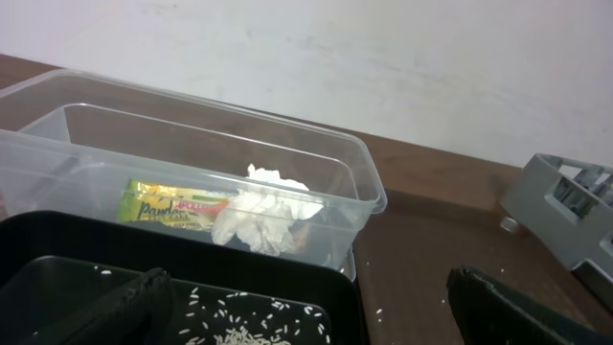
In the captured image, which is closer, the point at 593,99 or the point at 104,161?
the point at 104,161

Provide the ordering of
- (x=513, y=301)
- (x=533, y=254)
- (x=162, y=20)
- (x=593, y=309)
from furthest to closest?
(x=162, y=20) → (x=533, y=254) → (x=593, y=309) → (x=513, y=301)

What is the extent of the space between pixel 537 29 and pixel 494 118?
0.568 ft

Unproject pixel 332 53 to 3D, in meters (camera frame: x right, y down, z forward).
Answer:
(0.043, -0.214, 0.553)

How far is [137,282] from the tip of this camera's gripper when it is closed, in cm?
4.6

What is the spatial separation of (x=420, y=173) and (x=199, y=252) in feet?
1.388

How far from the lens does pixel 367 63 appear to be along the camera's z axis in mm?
568

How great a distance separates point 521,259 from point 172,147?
1.560 ft

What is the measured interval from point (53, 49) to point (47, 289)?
477 mm

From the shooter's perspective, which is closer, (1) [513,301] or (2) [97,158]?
(1) [513,301]

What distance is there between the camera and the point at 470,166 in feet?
2.133

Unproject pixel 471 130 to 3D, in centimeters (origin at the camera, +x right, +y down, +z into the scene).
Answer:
(34.7, -9.0, 65.9)

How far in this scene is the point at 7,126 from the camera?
24.4cm

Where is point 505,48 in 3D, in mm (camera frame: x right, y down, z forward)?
(364, -231, 571)

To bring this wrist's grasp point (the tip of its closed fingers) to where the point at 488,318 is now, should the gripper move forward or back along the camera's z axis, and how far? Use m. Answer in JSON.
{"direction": "back", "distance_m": 0.024}

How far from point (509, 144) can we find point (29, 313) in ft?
2.651

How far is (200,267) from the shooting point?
10.19 inches

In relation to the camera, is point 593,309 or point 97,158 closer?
point 97,158

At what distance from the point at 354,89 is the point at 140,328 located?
563 millimetres

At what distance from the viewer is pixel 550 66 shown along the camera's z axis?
0.596 meters

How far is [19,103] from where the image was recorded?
253mm

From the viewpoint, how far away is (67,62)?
0.530 meters

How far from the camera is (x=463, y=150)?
68.4cm

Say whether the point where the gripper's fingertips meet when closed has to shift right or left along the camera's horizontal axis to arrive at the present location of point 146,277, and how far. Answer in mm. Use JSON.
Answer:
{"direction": "left", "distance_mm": 43}

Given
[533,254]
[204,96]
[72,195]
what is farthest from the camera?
[204,96]

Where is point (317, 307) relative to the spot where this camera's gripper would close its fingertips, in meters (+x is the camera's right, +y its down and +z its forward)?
(0.009, 0.084, 0.178)

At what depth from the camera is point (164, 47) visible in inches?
20.76
